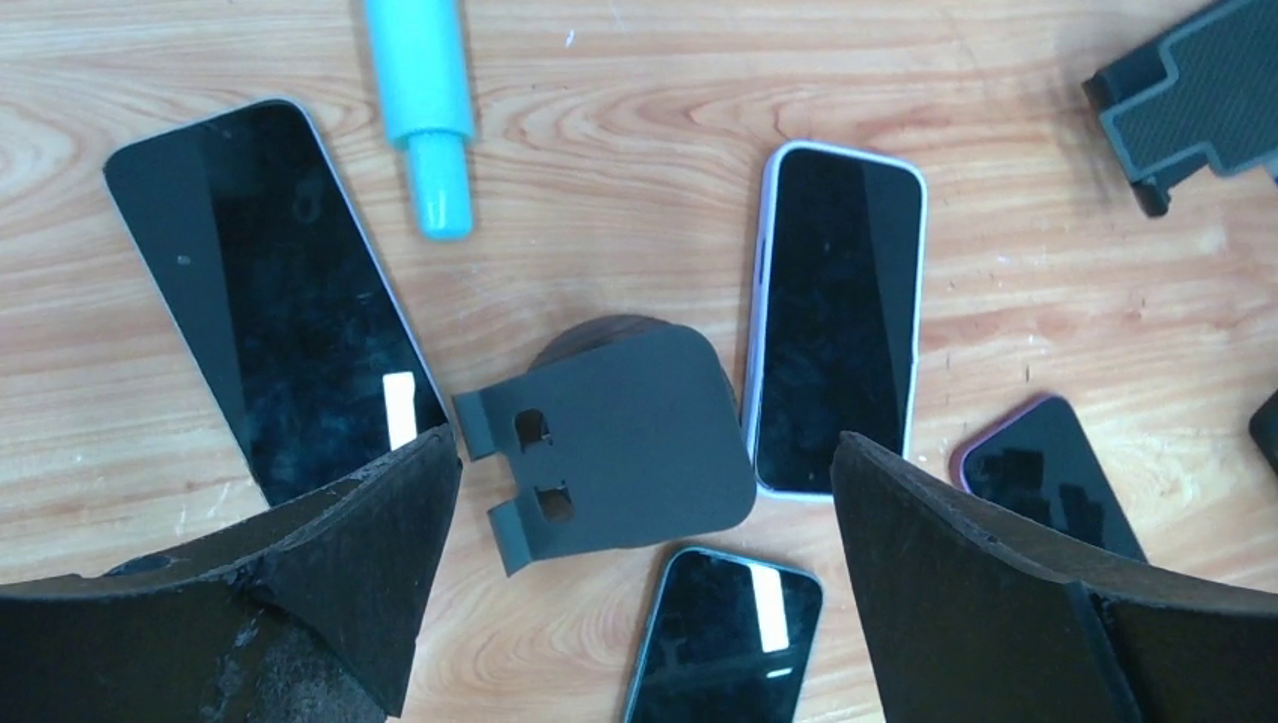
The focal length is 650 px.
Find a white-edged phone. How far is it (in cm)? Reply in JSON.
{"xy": [832, 362], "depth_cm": 27.7}
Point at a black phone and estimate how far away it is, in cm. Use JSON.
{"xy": [1027, 466], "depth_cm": 30.1}
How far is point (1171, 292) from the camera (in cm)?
33.2
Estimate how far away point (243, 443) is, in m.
0.23
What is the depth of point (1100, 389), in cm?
32.0
